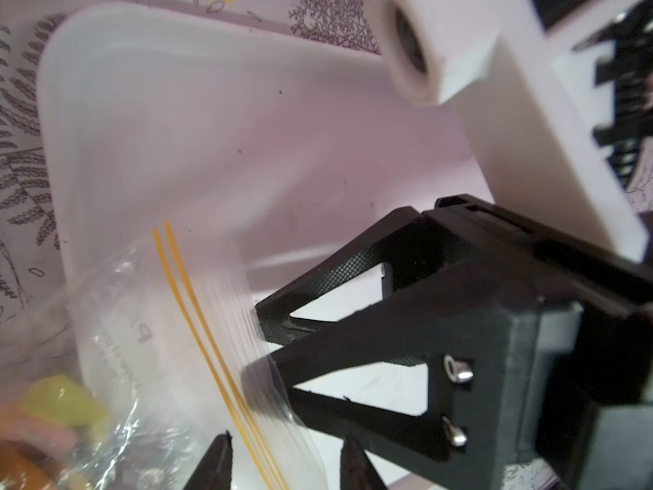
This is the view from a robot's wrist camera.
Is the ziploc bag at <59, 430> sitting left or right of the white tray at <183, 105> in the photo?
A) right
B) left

B

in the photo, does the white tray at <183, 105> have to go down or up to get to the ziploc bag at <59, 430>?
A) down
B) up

A

